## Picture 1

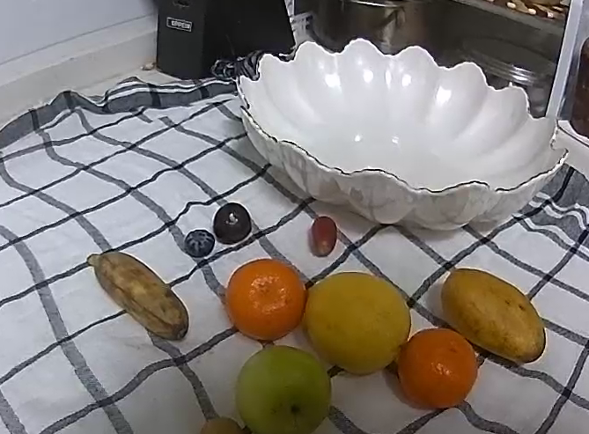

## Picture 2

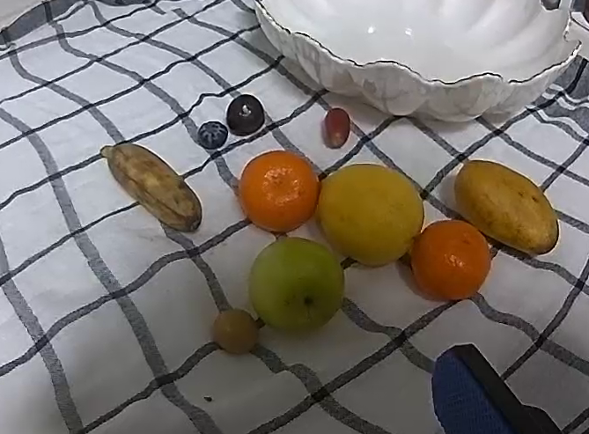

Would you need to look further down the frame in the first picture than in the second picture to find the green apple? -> yes
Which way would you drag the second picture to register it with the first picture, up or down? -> down
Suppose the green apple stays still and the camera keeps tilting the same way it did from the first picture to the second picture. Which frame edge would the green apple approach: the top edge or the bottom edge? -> the top edge
